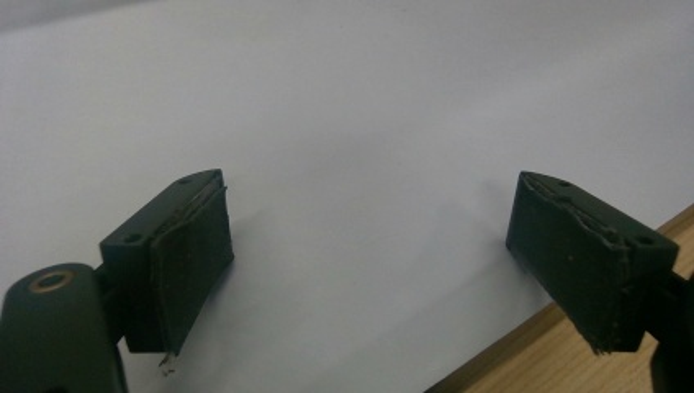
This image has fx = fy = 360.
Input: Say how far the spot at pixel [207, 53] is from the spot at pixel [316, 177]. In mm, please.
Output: Around 84 mm
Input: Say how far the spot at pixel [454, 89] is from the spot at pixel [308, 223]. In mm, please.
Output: Around 84 mm
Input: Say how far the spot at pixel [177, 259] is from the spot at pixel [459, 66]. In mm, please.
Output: Around 136 mm
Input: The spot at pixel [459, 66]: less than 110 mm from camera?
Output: No
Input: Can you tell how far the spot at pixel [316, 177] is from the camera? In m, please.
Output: Around 0.117 m
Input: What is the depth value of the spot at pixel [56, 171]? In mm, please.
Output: Around 116 mm
